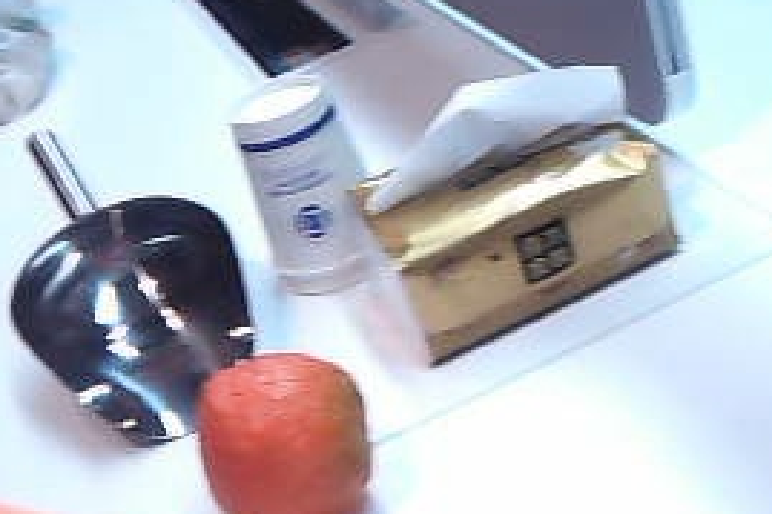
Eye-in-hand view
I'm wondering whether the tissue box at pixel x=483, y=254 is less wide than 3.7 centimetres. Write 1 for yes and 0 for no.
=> 0
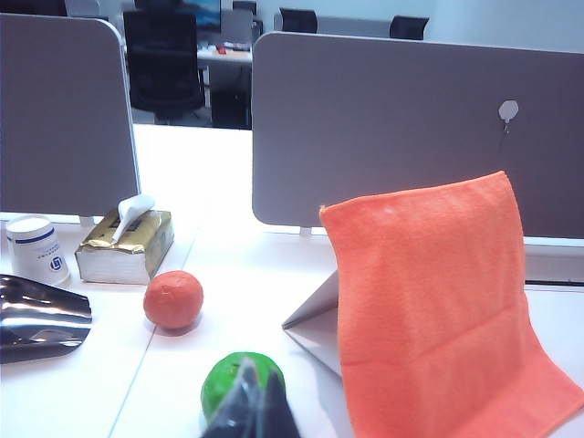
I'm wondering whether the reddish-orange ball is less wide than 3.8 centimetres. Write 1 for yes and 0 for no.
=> 0
